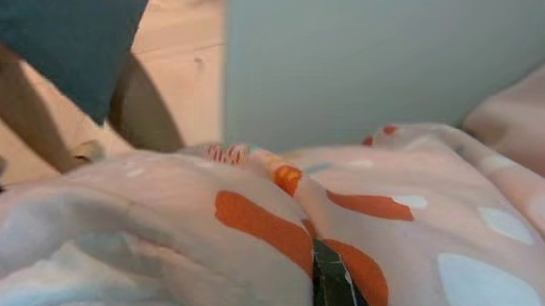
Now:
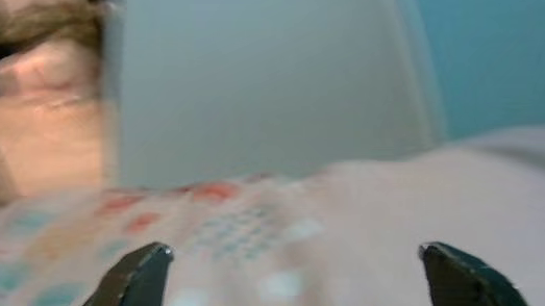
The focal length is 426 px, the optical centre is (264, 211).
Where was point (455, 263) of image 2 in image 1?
on the gripper
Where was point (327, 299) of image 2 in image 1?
out of view
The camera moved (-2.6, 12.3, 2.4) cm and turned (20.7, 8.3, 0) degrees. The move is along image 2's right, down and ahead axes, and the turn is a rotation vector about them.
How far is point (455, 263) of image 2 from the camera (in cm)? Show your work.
Same point in image 1: it moves with the camera, so can't triangulate
Depth ≈ 9.6 cm
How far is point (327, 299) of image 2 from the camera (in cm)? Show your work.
Same point in image 1: out of view, so can't triangulate
Depth ≈ 20.3 cm
